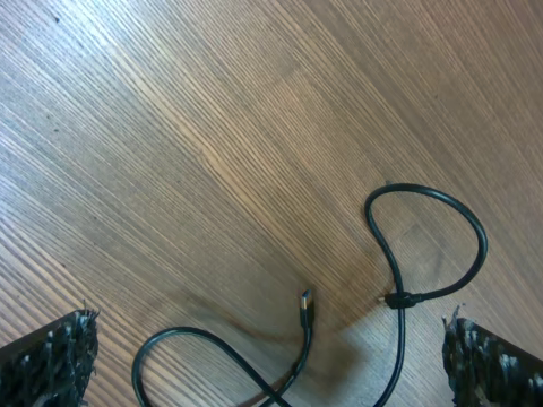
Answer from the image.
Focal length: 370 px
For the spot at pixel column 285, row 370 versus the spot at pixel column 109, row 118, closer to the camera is the spot at pixel column 109, row 118.
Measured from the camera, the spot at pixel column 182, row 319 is 290 millimetres away.
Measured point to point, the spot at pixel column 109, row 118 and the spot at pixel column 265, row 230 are 137 millimetres apart.
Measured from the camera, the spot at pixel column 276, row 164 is 279 millimetres away.
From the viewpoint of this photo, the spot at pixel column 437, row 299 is 338 millimetres away.
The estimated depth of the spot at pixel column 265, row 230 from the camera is 288 millimetres.
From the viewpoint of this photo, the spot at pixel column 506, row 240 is 341 millimetres away.
